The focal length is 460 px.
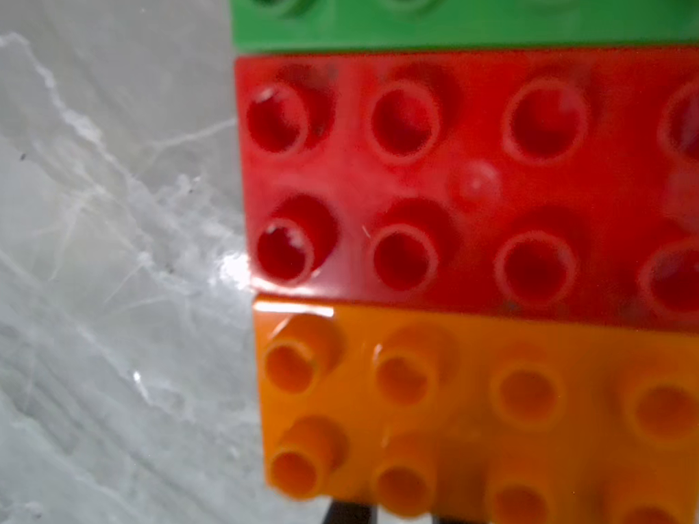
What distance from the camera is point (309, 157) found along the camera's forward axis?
0.061 meters

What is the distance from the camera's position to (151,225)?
0.120 m

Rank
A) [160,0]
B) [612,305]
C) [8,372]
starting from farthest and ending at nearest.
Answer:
[8,372]
[160,0]
[612,305]

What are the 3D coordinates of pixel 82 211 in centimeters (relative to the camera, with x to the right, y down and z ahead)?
(-6.8, -1.3, 12.4)

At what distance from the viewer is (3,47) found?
11.6 cm

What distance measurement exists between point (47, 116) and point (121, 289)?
0.044 meters

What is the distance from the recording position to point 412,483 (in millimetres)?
71

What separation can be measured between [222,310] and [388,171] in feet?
0.250

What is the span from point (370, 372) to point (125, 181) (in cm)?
8.3

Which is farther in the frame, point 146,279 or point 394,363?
point 146,279

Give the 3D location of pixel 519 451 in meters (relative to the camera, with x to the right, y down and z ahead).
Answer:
(0.024, 0.024, 0.066)

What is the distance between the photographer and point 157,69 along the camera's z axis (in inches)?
4.19

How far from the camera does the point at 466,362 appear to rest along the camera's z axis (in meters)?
0.064

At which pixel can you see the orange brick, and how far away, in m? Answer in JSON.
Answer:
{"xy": [482, 427], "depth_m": 0.066}

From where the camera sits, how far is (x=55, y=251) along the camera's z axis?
0.131 m

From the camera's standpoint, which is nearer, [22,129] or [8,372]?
[22,129]

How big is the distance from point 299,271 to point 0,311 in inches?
4.74

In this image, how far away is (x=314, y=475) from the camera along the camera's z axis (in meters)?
0.075
